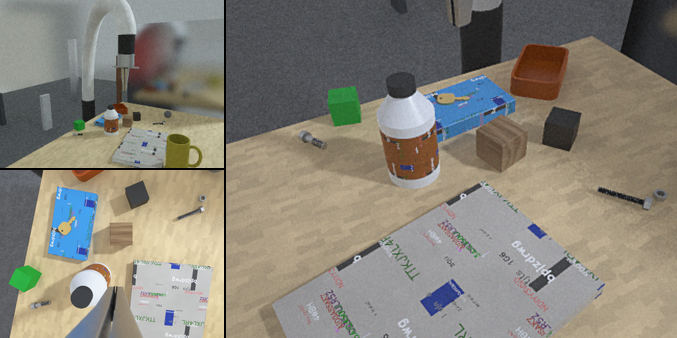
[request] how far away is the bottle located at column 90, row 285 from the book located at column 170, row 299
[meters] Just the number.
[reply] 0.189
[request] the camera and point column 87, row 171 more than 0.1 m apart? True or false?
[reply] true
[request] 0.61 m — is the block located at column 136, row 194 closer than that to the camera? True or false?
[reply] true
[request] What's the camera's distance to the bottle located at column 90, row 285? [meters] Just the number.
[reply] 0.228
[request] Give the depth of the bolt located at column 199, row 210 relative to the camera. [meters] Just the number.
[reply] 0.293
